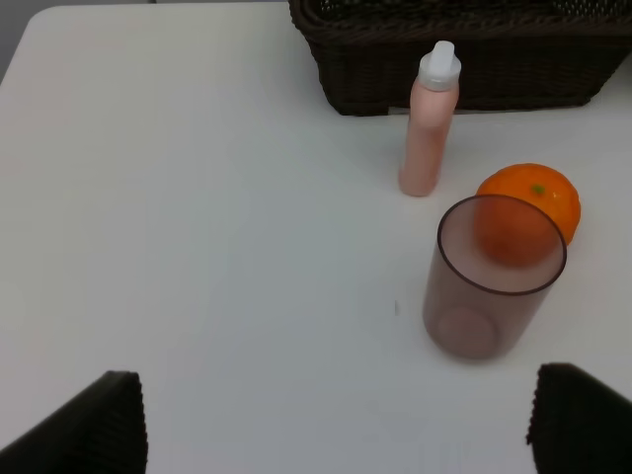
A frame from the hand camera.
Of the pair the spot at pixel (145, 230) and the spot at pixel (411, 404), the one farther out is the spot at pixel (145, 230).
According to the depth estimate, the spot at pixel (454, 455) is 0.37 m from the camera.
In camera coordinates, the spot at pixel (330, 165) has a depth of 0.51 m.
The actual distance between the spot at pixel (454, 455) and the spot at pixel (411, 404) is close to 0.04 m.
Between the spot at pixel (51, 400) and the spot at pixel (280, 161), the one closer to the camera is the spot at pixel (51, 400).
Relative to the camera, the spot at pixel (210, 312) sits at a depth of 0.42 m.
